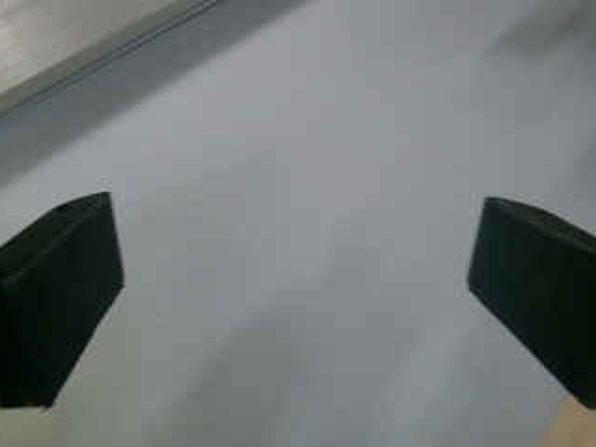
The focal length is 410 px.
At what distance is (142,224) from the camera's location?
17.3cm

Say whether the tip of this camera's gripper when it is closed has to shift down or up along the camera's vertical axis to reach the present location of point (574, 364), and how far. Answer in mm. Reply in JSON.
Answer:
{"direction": "down", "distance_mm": 29}

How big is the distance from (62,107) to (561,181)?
256 mm

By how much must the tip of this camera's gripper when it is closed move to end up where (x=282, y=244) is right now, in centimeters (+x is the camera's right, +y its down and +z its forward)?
(-0.4, 1.4, 6.4)

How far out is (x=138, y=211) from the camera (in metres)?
0.177

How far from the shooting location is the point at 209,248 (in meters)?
0.169

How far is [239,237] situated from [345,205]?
0.164 ft

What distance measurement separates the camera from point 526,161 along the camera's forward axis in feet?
0.674

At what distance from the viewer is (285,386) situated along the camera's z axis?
0.141 meters

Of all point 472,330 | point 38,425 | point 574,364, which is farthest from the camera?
point 472,330

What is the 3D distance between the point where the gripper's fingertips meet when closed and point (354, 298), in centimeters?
6.8

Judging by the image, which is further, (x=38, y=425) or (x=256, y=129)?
(x=256, y=129)

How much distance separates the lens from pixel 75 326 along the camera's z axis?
0.262 feet

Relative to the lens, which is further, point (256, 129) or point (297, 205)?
point (256, 129)

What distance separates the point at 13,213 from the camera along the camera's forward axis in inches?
6.78

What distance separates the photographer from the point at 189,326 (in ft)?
0.494

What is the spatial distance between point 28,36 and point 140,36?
62mm

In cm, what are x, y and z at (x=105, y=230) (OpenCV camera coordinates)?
(-4.5, 0.2, 9.2)

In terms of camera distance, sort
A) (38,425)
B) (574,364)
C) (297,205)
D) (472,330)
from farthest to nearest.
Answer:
(297,205) > (472,330) > (38,425) > (574,364)

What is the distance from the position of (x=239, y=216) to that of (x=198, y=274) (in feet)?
0.105

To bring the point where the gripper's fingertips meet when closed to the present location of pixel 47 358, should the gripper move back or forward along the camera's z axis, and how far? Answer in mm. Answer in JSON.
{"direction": "back", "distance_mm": 37}

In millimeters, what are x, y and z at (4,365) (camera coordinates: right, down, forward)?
(-51, 25, 66)

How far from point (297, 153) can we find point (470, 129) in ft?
0.300

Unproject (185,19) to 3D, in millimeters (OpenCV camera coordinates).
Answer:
(-73, -131, 255)

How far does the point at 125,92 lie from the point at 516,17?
25.1cm

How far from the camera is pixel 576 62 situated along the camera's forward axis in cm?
24.9

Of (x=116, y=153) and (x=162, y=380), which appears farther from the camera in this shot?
(x=116, y=153)
